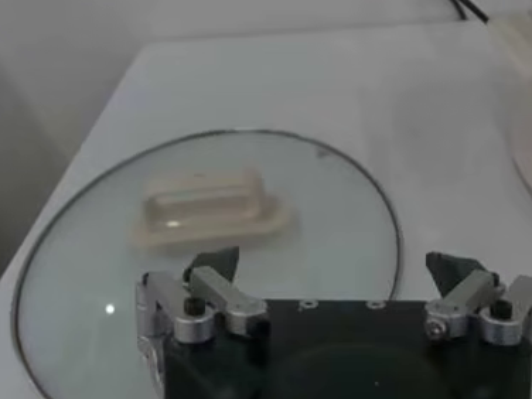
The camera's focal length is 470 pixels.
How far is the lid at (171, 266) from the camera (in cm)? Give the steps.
True size ≈ 28.7 cm
Edge pixels: (13, 337), (371, 178)
Size in the image = √((371 - 13)² + (337 - 178)²) = 392 px
Distance = focal length × true size / size in the image = 470 × 28.7 / 392 = 34.4 cm
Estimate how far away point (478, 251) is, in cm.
34.5
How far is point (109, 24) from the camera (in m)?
0.639
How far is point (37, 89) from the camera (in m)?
0.694
